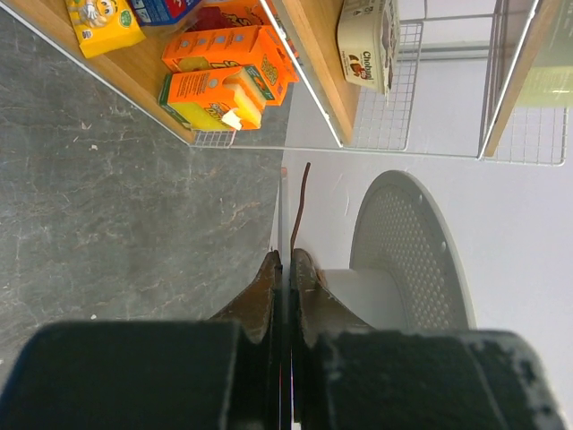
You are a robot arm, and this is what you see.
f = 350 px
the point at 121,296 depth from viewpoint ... 45.8 cm
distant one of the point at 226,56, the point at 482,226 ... The point at 482,226
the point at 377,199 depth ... 22.1 cm
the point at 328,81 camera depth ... 34.3 cm
